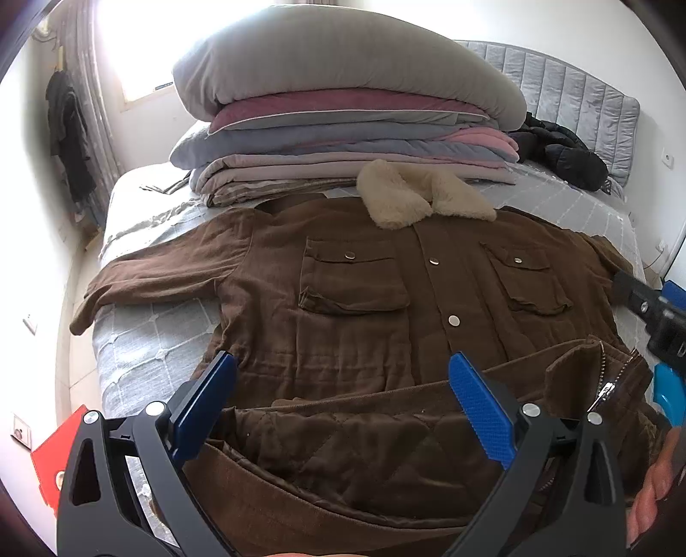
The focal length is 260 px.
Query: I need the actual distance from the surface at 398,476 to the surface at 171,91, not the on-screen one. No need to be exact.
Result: 113 inches
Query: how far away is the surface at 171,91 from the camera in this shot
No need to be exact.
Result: 63 inches
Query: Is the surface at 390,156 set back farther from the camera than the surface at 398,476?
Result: yep
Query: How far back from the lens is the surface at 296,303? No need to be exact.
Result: 13 inches
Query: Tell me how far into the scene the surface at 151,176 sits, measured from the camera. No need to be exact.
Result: 33 inches
